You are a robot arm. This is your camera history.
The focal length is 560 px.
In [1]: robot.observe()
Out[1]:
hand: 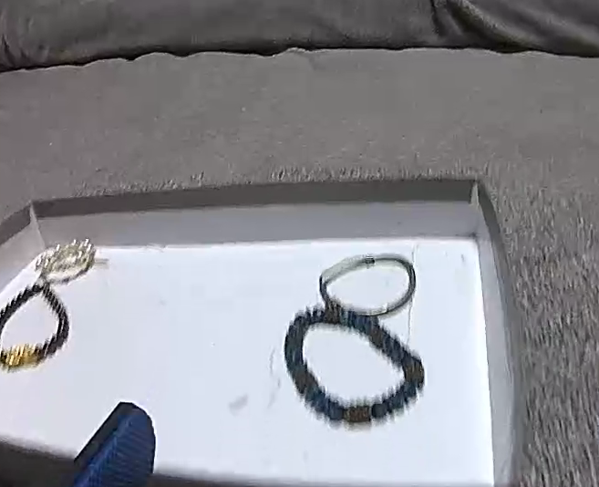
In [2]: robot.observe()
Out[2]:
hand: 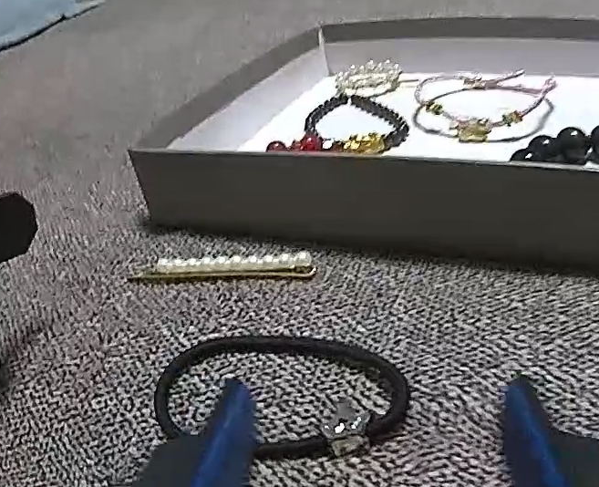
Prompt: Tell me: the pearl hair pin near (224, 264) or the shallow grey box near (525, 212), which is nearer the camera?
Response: I'd say the shallow grey box.

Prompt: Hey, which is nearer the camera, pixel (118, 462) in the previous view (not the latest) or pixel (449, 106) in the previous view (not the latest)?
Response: Pixel (118, 462) in the previous view (not the latest) is nearer the lens.

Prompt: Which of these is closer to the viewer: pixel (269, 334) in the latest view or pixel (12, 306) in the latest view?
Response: The closer one is pixel (269, 334) in the latest view.

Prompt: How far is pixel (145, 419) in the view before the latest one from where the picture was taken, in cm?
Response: Depth: 11.1 cm.

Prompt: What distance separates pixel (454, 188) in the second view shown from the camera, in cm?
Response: Approximately 15.9 cm.

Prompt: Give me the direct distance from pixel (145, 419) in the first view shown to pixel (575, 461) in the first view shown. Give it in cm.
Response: About 13.8 cm.

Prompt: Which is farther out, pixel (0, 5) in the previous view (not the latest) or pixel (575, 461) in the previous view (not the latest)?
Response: My answer is pixel (0, 5) in the previous view (not the latest).

